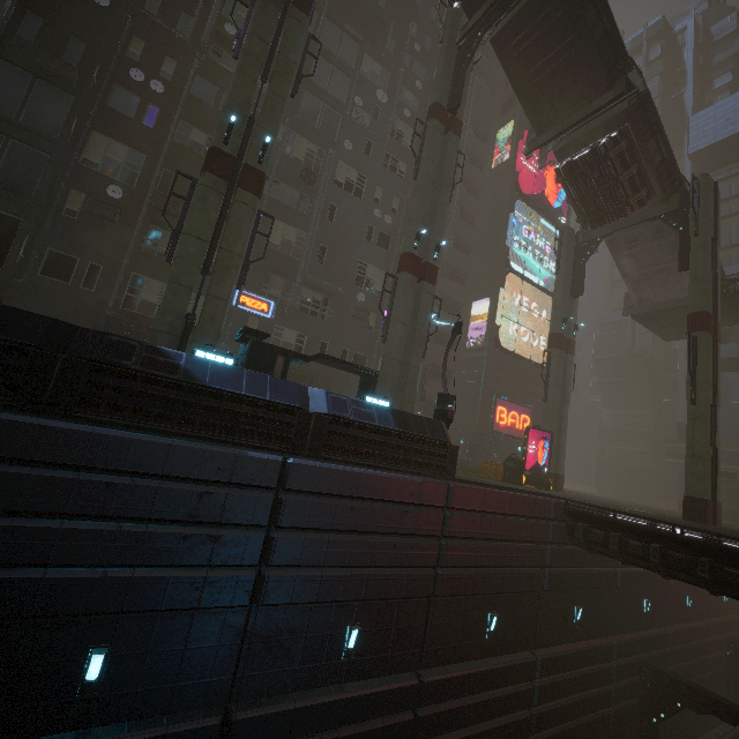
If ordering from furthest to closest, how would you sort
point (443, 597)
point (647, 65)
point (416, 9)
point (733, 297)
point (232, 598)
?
point (647, 65) → point (416, 9) → point (733, 297) → point (443, 597) → point (232, 598)

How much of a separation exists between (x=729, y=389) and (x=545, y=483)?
87.6 ft

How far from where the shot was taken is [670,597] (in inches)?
834

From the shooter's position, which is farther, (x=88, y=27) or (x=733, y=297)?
(x=733, y=297)

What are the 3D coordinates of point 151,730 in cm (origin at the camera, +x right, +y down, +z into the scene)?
(-467, 774, 793)

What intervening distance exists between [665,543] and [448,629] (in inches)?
324

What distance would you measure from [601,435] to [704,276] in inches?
1464

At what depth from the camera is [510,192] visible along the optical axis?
32.5 m

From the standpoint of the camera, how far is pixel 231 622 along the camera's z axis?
9023mm

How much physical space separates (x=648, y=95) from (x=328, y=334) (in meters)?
21.0

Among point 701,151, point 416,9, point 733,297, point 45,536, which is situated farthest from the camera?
point 701,151

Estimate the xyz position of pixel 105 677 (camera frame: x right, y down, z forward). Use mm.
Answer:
(-5492, 6405, 7691)

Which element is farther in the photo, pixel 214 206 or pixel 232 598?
pixel 214 206

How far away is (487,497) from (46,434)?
42.6 ft

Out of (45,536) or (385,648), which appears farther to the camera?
(385,648)

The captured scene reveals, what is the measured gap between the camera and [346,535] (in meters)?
10.8

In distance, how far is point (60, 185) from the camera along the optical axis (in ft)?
53.3

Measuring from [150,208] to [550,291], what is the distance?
1247 inches

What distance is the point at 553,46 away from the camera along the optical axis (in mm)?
19000

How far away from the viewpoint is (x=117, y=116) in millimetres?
18031

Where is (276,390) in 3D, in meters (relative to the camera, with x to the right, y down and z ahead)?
(-2.68, 0.62, 10.66)

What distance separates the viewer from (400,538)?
11617 millimetres

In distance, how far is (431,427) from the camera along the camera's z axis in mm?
13648
